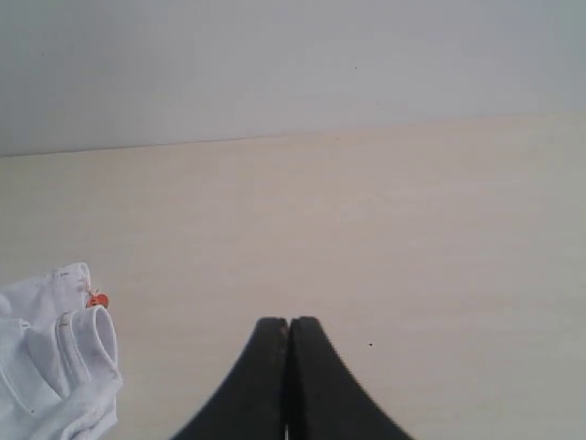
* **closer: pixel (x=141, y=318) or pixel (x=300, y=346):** Pixel (x=300, y=346).
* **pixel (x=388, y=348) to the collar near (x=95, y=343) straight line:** 20.2 centimeters.
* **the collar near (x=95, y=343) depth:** 36.8 centimeters.
